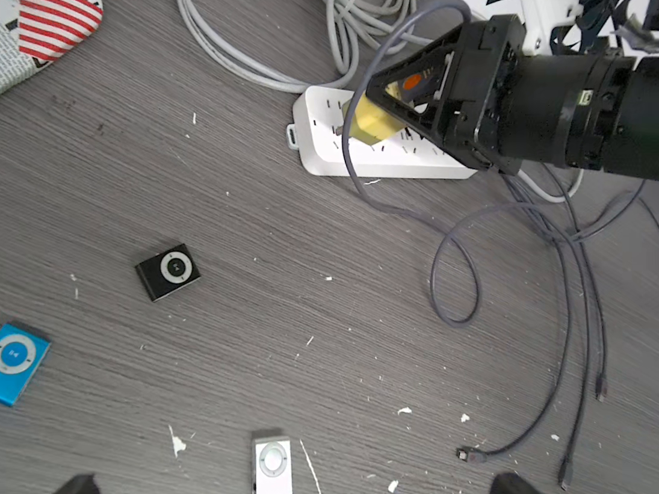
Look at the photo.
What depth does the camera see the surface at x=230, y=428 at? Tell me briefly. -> Close to 28.9 centimetres.
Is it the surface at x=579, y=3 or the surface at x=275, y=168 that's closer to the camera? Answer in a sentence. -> The surface at x=579, y=3 is nearer the lens.
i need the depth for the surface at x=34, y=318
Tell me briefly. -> About 24.2 centimetres.
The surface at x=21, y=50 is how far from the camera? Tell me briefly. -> Estimated at 26.0 centimetres.
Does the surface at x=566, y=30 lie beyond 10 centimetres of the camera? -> yes
